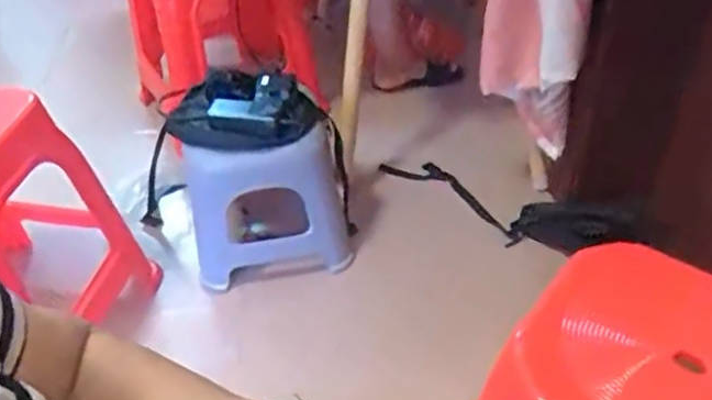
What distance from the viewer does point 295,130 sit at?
1.199 metres

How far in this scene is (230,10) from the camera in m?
1.663

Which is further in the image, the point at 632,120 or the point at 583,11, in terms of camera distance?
the point at 632,120

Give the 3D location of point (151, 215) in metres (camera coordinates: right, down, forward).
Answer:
(-0.451, 0.035, 1.529)

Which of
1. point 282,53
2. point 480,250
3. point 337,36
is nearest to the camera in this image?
point 480,250

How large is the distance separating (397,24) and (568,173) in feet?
1.884

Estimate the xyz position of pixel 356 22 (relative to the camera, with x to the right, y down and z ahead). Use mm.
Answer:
(1, -345, 1348)

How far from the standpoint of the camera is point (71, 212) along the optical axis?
4.082 feet

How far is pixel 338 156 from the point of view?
135.7cm

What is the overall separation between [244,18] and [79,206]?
2.161ft

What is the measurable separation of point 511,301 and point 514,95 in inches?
16.65

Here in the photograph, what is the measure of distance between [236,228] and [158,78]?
420 millimetres

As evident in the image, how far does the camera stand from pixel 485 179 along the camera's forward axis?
168.9 cm

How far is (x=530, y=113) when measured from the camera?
1.326 metres

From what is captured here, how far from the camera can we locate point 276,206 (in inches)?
52.41

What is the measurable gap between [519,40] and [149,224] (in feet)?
2.842

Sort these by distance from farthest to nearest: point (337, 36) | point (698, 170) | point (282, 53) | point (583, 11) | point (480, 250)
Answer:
point (337, 36)
point (282, 53)
point (480, 250)
point (698, 170)
point (583, 11)

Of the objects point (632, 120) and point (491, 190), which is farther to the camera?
point (491, 190)

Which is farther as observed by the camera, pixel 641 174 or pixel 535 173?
pixel 535 173

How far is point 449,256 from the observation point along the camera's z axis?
4.946 ft

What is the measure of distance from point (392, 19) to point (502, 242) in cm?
64.5

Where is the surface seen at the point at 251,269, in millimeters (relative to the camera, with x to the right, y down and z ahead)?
(-206, 137, 1362)

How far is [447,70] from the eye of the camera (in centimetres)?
194.1
